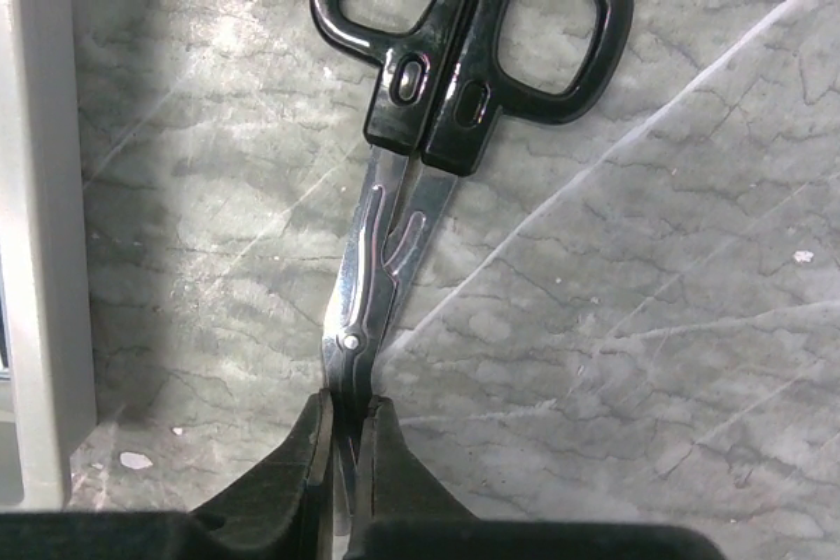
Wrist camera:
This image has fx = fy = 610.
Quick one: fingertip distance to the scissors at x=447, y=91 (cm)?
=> From the fingertips, the distance to the scissors at x=447, y=91 comes to 7.5 centimetres.
